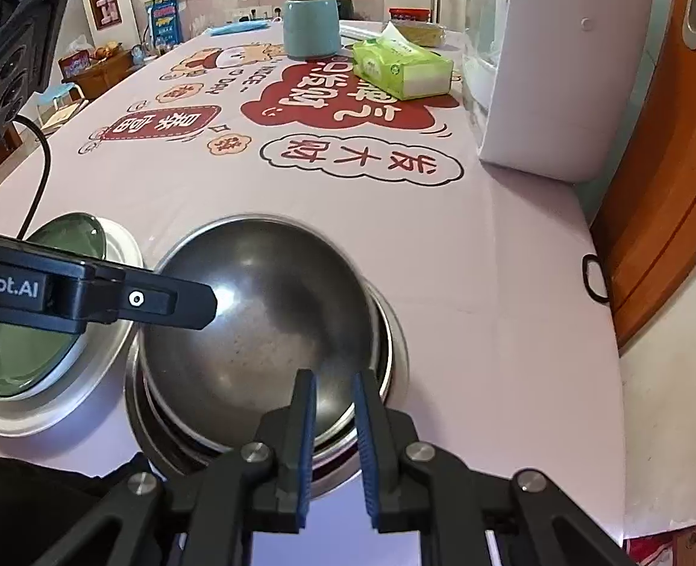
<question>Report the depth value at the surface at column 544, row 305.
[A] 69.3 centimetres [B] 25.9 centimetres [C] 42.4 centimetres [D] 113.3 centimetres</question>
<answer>B</answer>
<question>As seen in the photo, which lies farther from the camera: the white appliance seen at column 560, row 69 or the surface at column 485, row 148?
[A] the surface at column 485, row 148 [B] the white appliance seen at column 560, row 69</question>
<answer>A</answer>
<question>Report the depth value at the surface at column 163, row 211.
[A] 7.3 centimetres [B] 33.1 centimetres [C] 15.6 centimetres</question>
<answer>B</answer>
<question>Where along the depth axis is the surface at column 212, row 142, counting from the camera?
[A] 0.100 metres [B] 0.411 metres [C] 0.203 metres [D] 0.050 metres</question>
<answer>B</answer>
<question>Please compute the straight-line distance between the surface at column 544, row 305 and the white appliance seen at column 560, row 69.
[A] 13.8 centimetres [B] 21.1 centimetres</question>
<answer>B</answer>
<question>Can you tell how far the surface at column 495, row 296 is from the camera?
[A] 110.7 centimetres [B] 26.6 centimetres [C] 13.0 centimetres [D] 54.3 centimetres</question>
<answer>B</answer>
